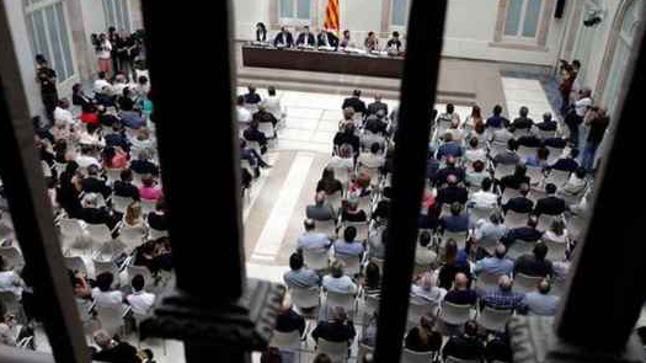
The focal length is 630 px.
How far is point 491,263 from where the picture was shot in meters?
7.57

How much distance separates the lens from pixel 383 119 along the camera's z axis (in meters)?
12.9

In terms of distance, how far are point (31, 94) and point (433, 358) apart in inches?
429

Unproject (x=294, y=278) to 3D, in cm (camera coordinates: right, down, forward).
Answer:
(-33, 115, 738)

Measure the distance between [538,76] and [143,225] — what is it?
13844mm

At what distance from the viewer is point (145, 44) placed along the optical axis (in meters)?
1.12

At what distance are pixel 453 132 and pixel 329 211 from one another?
13.6 feet

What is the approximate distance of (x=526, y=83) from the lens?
1811cm

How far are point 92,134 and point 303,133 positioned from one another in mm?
4484

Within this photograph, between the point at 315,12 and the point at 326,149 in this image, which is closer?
the point at 326,149

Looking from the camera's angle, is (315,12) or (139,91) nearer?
(139,91)

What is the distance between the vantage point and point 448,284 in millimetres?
7651

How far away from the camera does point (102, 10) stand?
16819mm

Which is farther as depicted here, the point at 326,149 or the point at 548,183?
the point at 326,149

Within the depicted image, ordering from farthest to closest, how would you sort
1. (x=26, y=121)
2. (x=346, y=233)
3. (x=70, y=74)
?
(x=70, y=74) → (x=346, y=233) → (x=26, y=121)

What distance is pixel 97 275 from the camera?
741 centimetres

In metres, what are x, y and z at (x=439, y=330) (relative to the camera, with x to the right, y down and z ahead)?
(1.37, 1.74, 7.34)

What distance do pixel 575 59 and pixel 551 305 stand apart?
12464mm

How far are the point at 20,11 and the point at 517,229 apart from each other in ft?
35.7

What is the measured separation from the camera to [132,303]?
6.82m

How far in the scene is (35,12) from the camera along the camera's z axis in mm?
13853

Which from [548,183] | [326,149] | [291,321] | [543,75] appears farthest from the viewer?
[543,75]

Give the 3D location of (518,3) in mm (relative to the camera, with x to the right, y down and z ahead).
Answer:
(5781, -5272, 18769)
